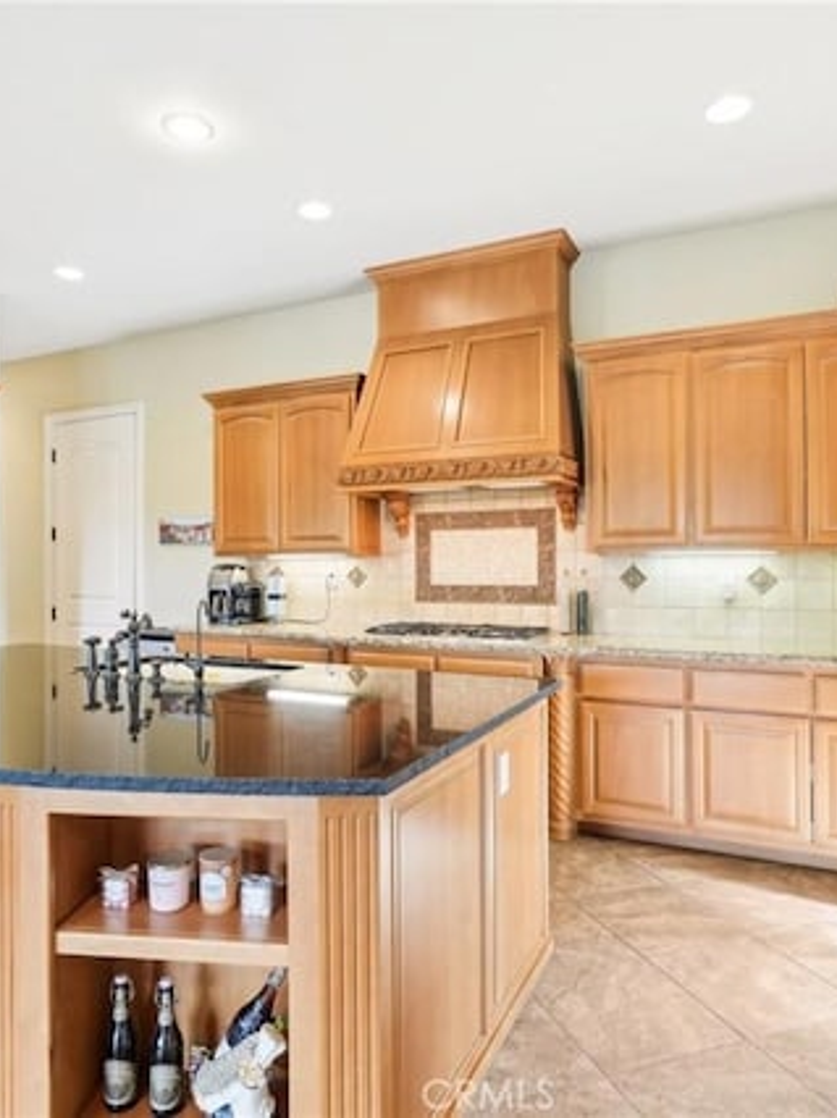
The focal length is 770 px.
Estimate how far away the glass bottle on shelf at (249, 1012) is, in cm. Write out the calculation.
Edges: (287, 970), (219, 1047)
Physical size ≈ 20.2 cm
Apparent size = √((287 - 219)² + (1047 - 970)²) = 103 px
Depth = focal length · physical size / apparent size = 770 · 20.2 / 103 = 151.0 cm
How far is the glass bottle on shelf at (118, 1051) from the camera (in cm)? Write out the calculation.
Edges: (120, 973), (120, 1111)
Physical size ≈ 27.9 cm
Apparent size = 1111 - 973 = 138 px
Depth = focal length · physical size / apparent size = 770 · 27.9 / 138 = 155.7 cm
